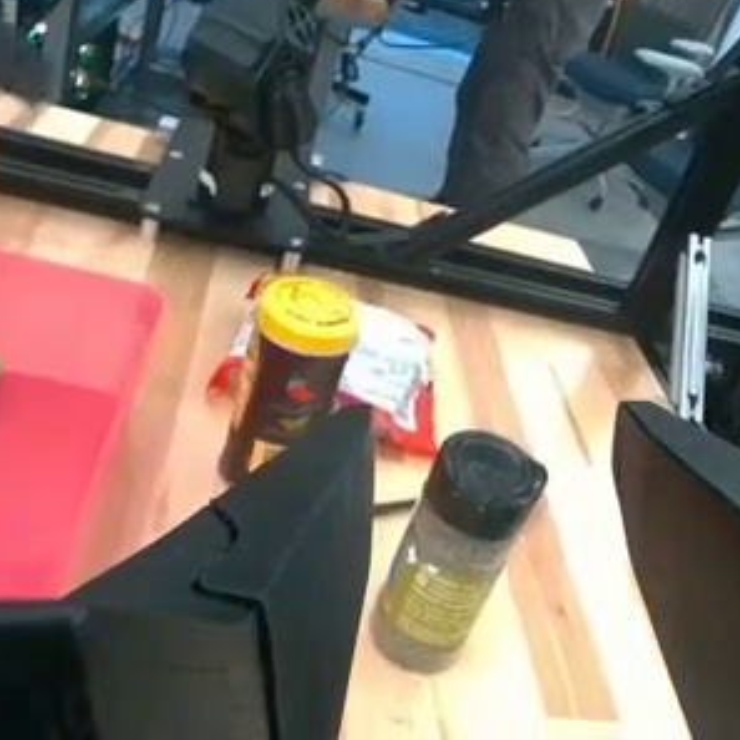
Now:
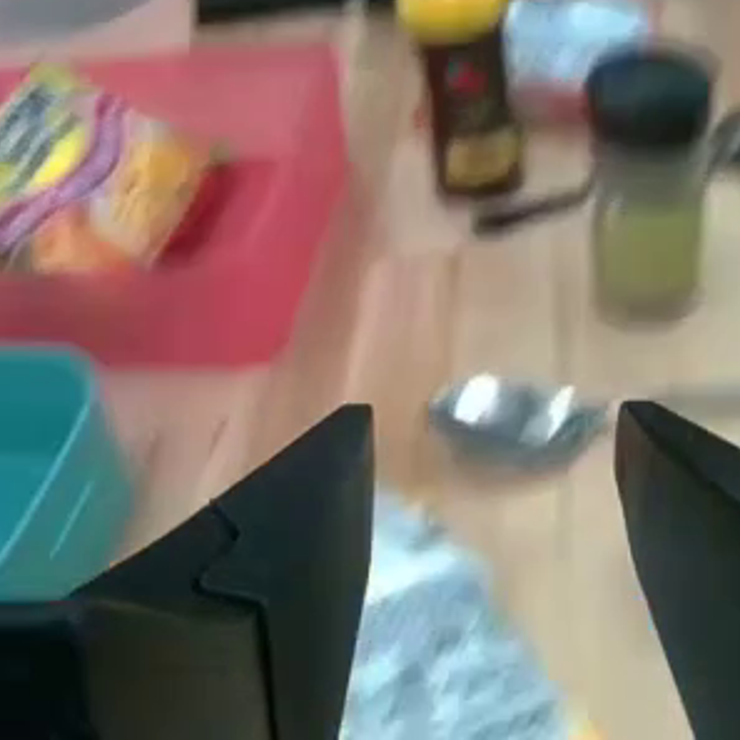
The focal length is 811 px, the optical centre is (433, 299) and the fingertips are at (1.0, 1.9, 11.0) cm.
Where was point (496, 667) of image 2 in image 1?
out of view
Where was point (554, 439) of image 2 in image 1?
out of view
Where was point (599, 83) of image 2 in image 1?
[454, 464]
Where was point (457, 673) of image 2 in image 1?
out of view
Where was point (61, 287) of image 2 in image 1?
out of view
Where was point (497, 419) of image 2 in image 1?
out of view
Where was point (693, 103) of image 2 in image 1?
[527, 511]
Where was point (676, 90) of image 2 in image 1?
[513, 494]
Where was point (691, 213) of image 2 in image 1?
[488, 589]
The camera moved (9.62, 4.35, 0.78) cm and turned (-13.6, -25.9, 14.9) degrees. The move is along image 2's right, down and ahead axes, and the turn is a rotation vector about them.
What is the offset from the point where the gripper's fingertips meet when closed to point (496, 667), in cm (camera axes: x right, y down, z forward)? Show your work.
Same point in image 1: out of view, so can't triangulate
Depth by eye ≈ 22.0 cm
Right of the camera = (x - centre x) * depth / focal length = (496 - 433) * 22.0 / 811 = 1.7 cm
Down from the camera = (y - centre y) * depth / focal length = (667 - 299) * 22.0 / 811 = 10.0 cm
From the fingertips = (right, down, depth) - fingertips = (1.7, 10.0, 22.0) - (1.0, 1.9, 11.0) = (0.7, 8.1, 11.0) cm
Is that point where the fingertips would close? no
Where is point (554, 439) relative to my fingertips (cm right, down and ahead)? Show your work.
Same point in image 1: out of view, so can't triangulate
Depth by eye ≈ 29.2 cm
Right of the camera = (x - centre x) * depth / focal length = (554 - 433) * 29.2 / 811 = 4.4 cm
Down from the camera = (y - centre y) * depth / focal length = (439 - 299) * 29.2 / 811 = 5.0 cm
From the fingertips = (right, down, depth) - fingertips = (4.4, 5.0, 29.2) - (1.0, 1.9, 11.0) = (3.4, 3.1, 18.2) cm
Is that point where the fingertips would close? no
